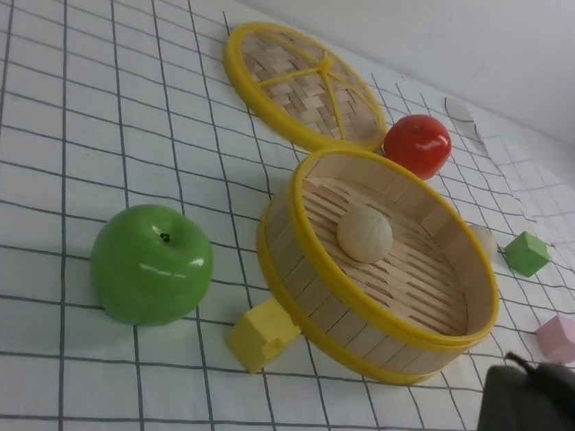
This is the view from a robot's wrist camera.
Real-world size check: the pink cube at pixel [563, 340] or the steamer basket at pixel [367, 304], which is smaller?
Answer: The pink cube
Going by the photo, to move the green apple to where the steamer basket at pixel [367, 304] is, would you go right or left?
Answer: Right
If the robot picked up the green apple, which horizontal direction would it need to carry it to reach the pink cube at pixel [563, 340]?
Answer: Right
Tell me whether the green apple needs to go down or up in the image to reach the pink cube at pixel [563, 340].
Answer: Down
Looking at the gripper camera image, is the green apple wider than 15 cm?
Answer: No
To reach where the pink cube at pixel [563, 340] sits, must the green apple move closer to the camera or farther from the camera?
Answer: Farther
compared to the pink cube at pixel [563, 340], is the steamer basket at pixel [367, 304] closer to or farther from the camera?
Answer: Closer
